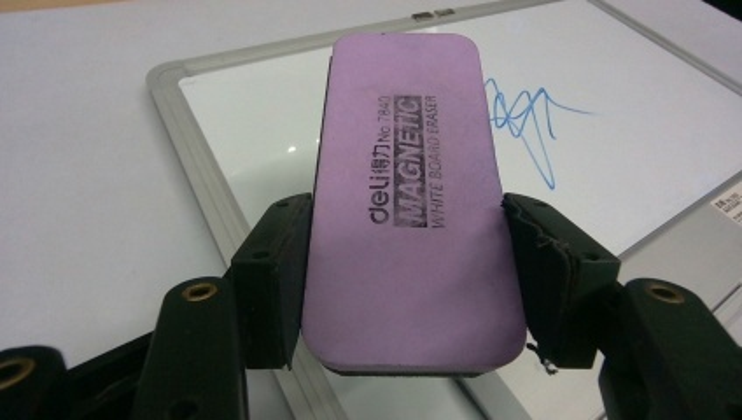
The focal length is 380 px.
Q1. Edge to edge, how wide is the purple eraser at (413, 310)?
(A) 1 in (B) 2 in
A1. B

